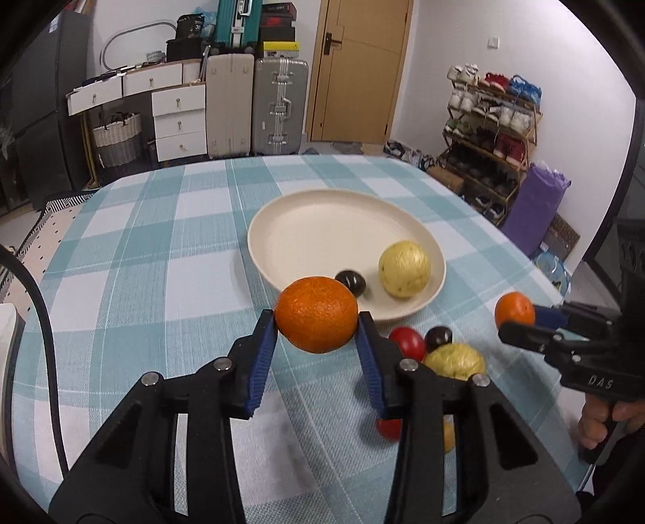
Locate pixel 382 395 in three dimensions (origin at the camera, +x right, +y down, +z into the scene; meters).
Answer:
(0.022, 0.046, 0.069)

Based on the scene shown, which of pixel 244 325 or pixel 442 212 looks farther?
pixel 442 212

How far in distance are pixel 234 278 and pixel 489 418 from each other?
0.21 metres

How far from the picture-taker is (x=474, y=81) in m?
1.07

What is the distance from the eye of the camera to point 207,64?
3.419ft

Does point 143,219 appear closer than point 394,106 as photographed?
Yes

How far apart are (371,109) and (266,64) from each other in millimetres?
1279

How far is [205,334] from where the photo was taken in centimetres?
16.7

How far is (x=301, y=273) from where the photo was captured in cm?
22.6

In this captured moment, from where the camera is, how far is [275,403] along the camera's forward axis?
137 mm

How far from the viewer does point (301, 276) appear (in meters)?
0.22

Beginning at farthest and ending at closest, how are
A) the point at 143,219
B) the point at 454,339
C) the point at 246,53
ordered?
the point at 246,53, the point at 143,219, the point at 454,339

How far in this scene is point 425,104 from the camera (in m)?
1.82

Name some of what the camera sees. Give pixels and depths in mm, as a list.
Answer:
- checked tablecloth (132, 257): 213 mm
- orange (317, 313): 105 mm

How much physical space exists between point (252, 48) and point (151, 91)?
0.68m

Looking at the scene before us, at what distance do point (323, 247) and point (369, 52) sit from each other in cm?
234.4

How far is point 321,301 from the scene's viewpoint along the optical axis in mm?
108

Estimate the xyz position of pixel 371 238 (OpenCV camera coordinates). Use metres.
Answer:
(0.064, -0.015, 0.278)
